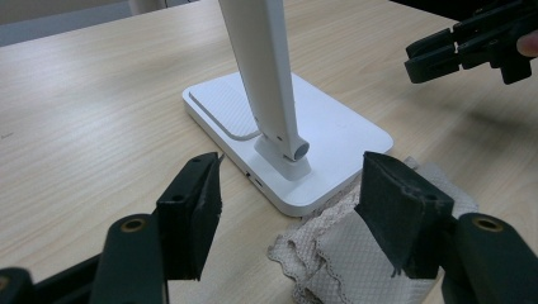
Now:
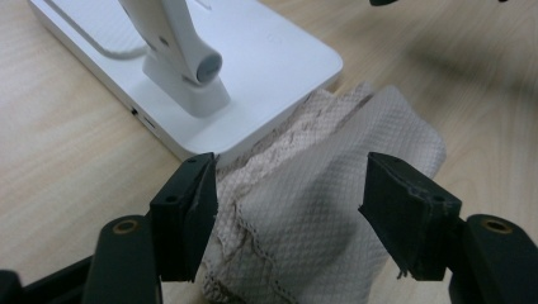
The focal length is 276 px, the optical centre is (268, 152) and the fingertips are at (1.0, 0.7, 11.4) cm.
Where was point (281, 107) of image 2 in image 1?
[346, 175]
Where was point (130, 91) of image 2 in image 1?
[247, 161]
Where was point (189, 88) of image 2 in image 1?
[286, 162]
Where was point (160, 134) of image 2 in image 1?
[265, 191]
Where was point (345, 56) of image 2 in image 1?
[395, 135]
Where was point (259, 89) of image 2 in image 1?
[330, 162]
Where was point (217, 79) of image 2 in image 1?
[304, 157]
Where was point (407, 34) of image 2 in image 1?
[451, 115]
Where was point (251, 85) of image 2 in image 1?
[325, 159]
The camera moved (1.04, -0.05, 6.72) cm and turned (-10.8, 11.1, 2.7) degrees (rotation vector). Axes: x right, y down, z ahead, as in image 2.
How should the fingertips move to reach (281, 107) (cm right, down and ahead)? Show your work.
Match in image 1: (346, 175)
Lens distortion: small, but the parallax is too slight for a reliable depth
Depth by eye ≈ 14.3 cm
Right of the camera = (x - centre x) × depth / focal length = (281 - 268) × 14.3 / 276 = 0.7 cm
Down from the camera = (y - centre y) × depth / focal length = (107 - 152) × 14.3 / 276 = -2.3 cm
From the fingertips = (right, down, depth) - fingertips = (0.7, -2.3, 14.3) - (1.0, 0.7, 11.4) = (-0.3, -3.0, 2.9) cm
Between the fingers? no
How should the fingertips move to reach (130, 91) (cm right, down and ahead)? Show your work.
Match in image 1: (247, 161)
Lens distortion: small
Corrected for the turn = (247, 161) rotated by (10.8, -11.1, -2.7) degrees = (190, 110)
Disparity in x = 190 - 130 = 60 px
Pixels from centre = 190 - 268 = -78 px
Depth = (focal length × move right - pixels from centre × move ahead) / disparity = (276 × 1.04 - (-78) × 6.72) / 60 = (287.04 - (-524.16)) / 60 = 811.2 / 60 = 13.5 cm
Right of the camera = (x - centre x) × depth / focal length = (130 - 268) × 13.5 / 276 = -6.8 cm
Down from the camera = (y - centre y) × depth / focal length = (91 - 152) × 13.5 / 276 = -3.0 cm
From the fingertips = (right, down, depth) - fingertips = (-6.8, -3.0, 13.5) - (1.0, 0.7, 11.4) = (-7.8, -3.7, 2.1) cm
Between the fingers? no
